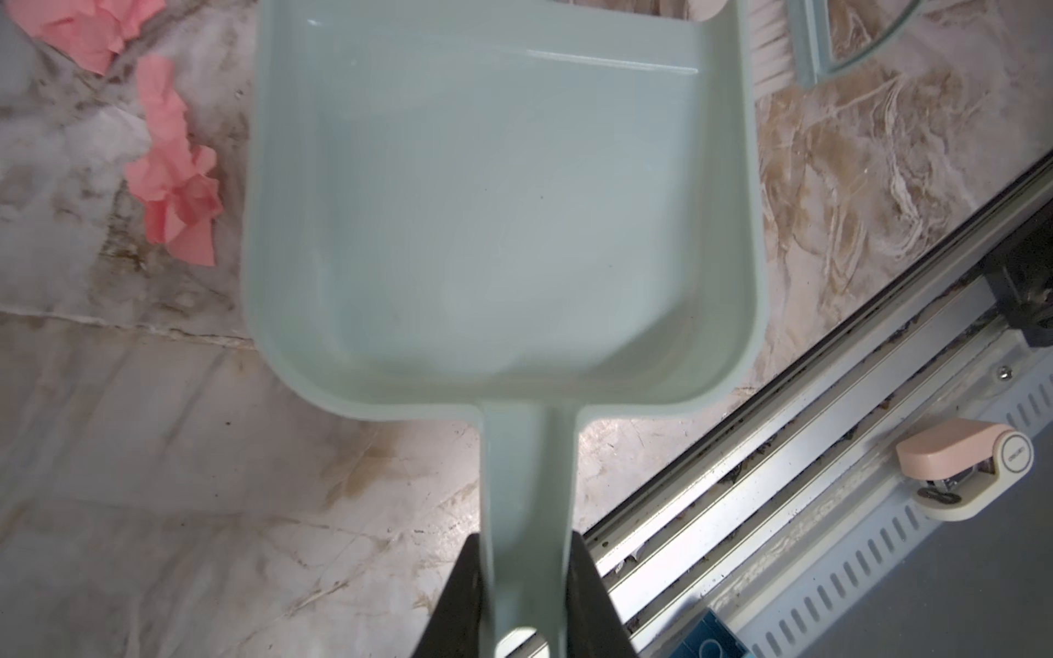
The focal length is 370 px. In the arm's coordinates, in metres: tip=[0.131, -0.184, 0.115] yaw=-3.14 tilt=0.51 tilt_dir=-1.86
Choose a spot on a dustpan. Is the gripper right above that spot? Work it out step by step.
Dustpan: at (502, 264)
Where the gripper would land: (516, 562)
Error right in the picture ~ -0.003 m
Error up in the picture ~ 0.074 m
Picture right, in the arm's axes = (cos(yaw), sin(yaw)) = (cos(-3.14), sin(-3.14)) = (-1.000, -0.002)
Picture up, in the arm's axes = (-sin(yaw), cos(yaw)) = (0.002, -1.000)
Move = error right * picture right + error up * picture up = -0.003 * (-1.000, -0.002) + 0.074 * (0.002, -1.000) = (0.003, -0.074) m
New position = tip + move = (0.131, -0.184) + (0.003, -0.074) = (0.134, -0.258) m
Length of the move = sqrt(0.003**2 + (-0.074)**2) = 0.074 m
Lined up (within 0.02 m)? 0.074 >= 0.02, so no
